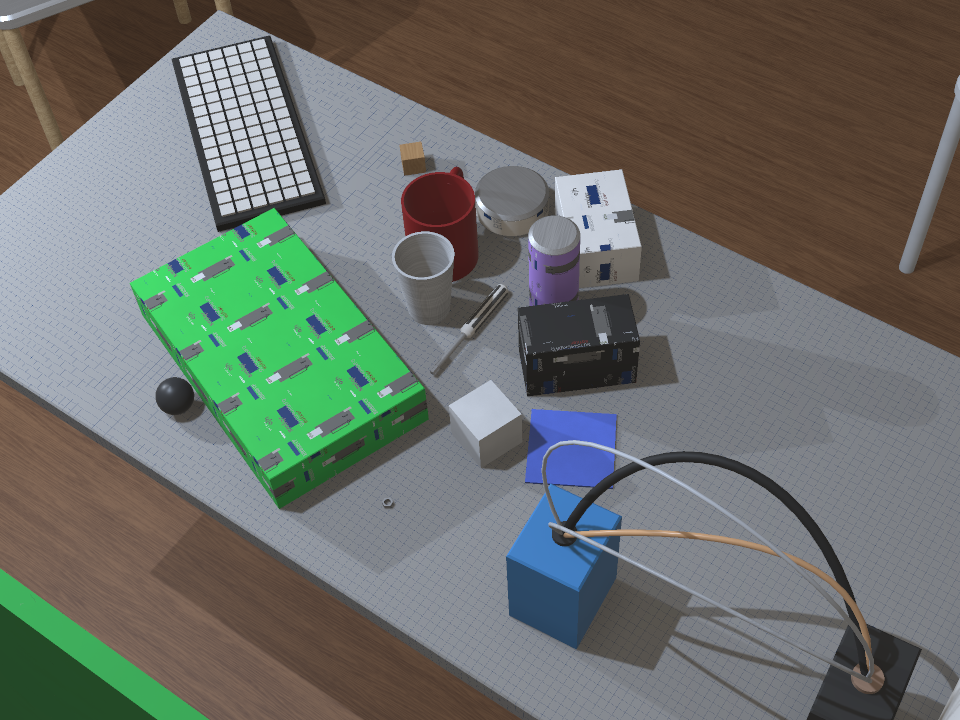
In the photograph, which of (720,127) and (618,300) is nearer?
(618,300)

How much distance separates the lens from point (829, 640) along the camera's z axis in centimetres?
125.1

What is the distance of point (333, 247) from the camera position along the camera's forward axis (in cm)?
155.4

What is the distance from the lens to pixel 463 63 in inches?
113.75

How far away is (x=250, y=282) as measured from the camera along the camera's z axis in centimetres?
145.2

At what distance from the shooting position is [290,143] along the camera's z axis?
5.347ft

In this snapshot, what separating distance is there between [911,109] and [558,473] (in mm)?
1723

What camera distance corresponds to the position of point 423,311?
4.786 ft

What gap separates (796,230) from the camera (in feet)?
8.469

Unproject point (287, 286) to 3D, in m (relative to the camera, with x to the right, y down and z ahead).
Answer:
(-0.206, -0.079, 1.447)

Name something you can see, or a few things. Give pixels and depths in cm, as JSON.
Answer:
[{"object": "can", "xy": [553, 261], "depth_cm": 137.3}]

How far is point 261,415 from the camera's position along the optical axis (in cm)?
135.1

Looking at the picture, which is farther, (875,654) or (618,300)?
(618,300)

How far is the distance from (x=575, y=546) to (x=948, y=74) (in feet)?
6.581

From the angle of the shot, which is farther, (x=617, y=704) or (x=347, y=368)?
(x=347, y=368)

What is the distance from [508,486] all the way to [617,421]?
136 millimetres

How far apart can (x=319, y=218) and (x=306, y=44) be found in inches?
57.96

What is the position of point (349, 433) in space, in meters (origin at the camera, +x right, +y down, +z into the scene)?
(-0.129, 0.073, 1.337)
